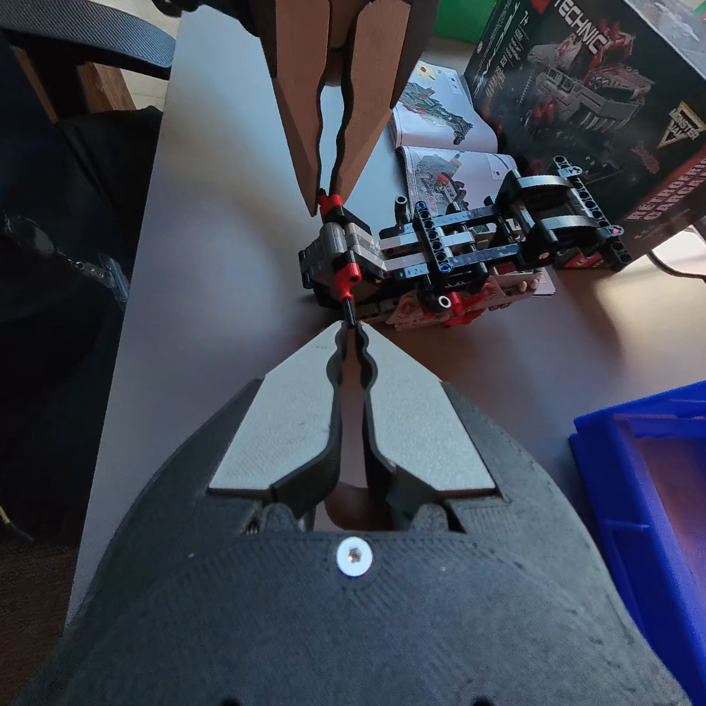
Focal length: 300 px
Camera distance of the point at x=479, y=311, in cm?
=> 22.0 centimetres
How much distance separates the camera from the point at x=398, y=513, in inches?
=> 6.8 inches
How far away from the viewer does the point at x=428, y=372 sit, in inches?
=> 3.9 inches
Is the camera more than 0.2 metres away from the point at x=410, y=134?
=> yes
